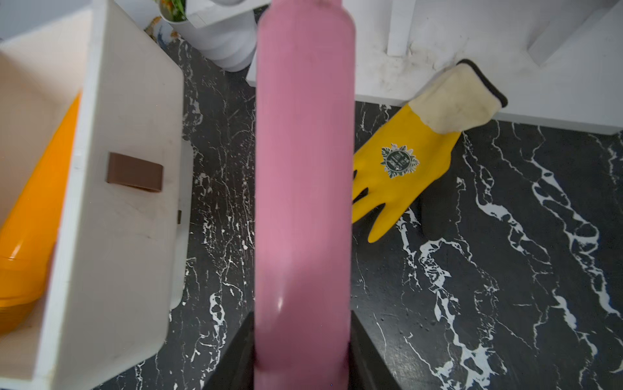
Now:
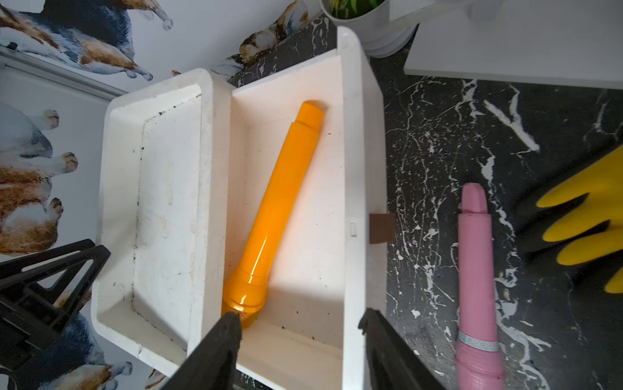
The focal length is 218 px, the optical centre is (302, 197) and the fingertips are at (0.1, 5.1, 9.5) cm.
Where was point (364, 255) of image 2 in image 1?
[83, 185]
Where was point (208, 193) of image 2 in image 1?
out of view
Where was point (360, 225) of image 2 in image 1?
[83, 156]
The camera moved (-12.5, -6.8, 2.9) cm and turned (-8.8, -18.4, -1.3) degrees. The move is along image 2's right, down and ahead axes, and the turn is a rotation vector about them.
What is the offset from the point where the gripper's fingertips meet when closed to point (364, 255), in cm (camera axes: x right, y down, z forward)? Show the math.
Same point in image 1: (83, 185)
Lens distortion: small
Corrected for the turn = (83, 185) rotated by (8.8, 18.4, 1.3) degrees = (190, 154)
Shift in x = 190 - 364 = -174 px
Pixels from centre = 190 - 302 = -112 px
Depth = (focal length × move right - pixels from centre × move ahead) / shift = (218 × (-12.5) - (-112) × 2.9) / (-174) = (-2725 - (-324.8)) / (-174) = -2400.2 / (-174) = 13.8 cm
Right of the camera ≈ 3.9 cm
Down from the camera ≈ 3.4 cm
Offset = (right, down, depth) - fingertips = (3.9, 3.4, 13.8) - (0.1, 5.1, 9.5) = (3.8, -1.7, 4.3) cm
Would the fingertips close on that exact spot? no
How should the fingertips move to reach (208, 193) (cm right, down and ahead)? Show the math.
Same point in image 1: out of view, so can't triangulate
Depth by eye ≈ 18.9 cm
Right of the camera = (x - centre x) × depth / focal length = (208 - 302) × 18.9 / 218 = -8.1 cm
Down from the camera = (y - centre y) × depth / focal length = (193 - 197) × 18.9 / 218 = -0.3 cm
Offset = (right, down, depth) - fingertips = (-8.1, -0.3, 18.9) - (0.1, 5.1, 9.5) = (-8.2, -5.4, 9.4) cm
Would the fingertips close on that exact spot? no
